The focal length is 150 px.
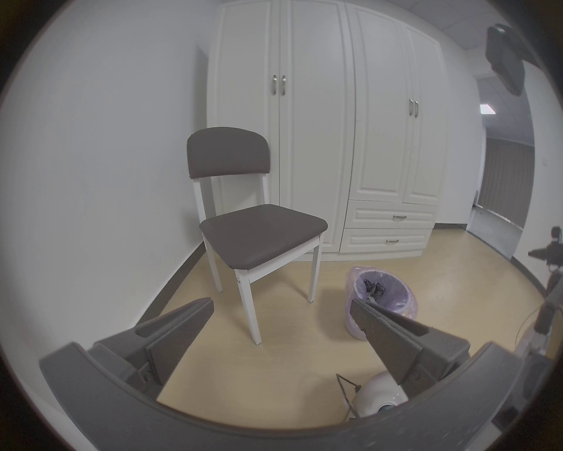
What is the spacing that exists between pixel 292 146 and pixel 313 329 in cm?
87.7

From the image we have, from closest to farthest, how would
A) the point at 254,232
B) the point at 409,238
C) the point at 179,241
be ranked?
the point at 254,232
the point at 179,241
the point at 409,238

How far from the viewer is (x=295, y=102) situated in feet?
2.080

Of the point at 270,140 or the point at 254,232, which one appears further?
the point at 270,140

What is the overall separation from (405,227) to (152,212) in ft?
5.036

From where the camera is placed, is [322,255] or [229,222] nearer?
[229,222]

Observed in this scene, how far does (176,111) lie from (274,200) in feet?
2.693

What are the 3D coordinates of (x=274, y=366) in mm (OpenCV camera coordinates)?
(-24, 514, 432)

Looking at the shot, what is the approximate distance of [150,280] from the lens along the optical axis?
571mm

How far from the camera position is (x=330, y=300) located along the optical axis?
2.377 feet

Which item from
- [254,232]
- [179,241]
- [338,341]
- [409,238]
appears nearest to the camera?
[254,232]

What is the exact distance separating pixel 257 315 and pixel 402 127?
1.279 m

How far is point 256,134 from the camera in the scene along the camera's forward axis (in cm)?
64.9

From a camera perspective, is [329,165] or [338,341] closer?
[338,341]

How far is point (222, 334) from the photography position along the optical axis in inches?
21.39

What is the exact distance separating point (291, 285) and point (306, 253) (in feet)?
0.859

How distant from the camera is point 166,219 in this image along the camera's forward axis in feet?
2.327

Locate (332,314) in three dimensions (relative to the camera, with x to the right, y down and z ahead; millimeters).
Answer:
(245, 419, 643)

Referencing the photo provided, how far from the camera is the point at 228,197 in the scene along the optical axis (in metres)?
0.849

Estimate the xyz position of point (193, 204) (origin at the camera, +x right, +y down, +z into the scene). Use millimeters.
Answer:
(-621, -156, 982)

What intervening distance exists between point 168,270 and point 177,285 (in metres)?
0.124

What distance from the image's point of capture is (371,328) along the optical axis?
6.4 centimetres

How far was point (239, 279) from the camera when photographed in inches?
14.39
